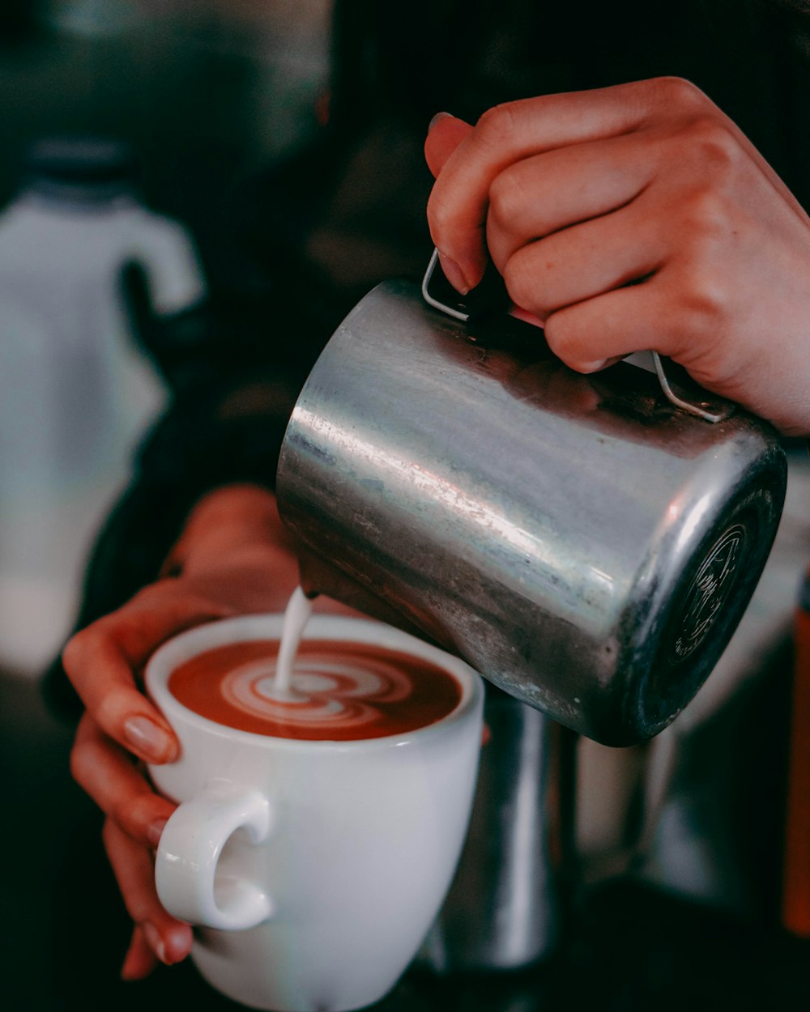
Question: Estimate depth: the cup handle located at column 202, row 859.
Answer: Roughly 322 millimetres from the viewpoint.

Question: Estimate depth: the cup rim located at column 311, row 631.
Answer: Roughly 447 millimetres from the viewpoint.

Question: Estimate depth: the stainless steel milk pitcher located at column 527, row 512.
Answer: Roughly 301 millimetres from the viewpoint.

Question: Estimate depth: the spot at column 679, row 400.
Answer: Roughly 310 millimetres from the viewpoint.

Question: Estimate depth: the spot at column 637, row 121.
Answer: Roughly 314 millimetres from the viewpoint.

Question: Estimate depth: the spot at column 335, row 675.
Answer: Roughly 423 millimetres from the viewpoint.

